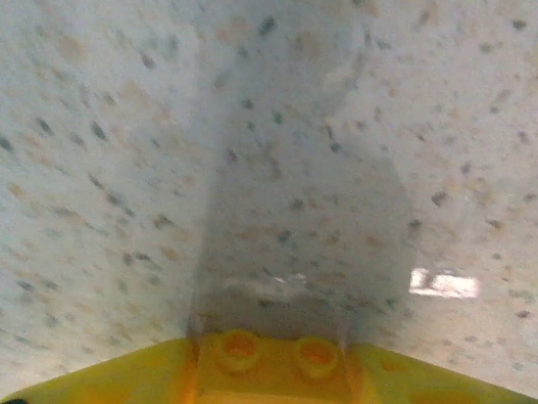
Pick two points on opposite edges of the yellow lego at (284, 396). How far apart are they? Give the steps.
True span ≈ 3.0 cm
Endpoints: (196, 396), (349, 396)
Span in pixels = 349 - 196 = 153 px
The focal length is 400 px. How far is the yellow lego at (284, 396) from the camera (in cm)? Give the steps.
Depth = focal length · true span / span in pixels = 400 · 3.0 / 153 = 7.8 cm
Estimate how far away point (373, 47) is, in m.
0.06
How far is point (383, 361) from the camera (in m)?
0.08
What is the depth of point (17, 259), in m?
0.08
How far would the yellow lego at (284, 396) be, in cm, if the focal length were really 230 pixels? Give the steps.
Depth = focal length · true span / span in pixels = 230 · 3.0 / 153 = 4.5 cm
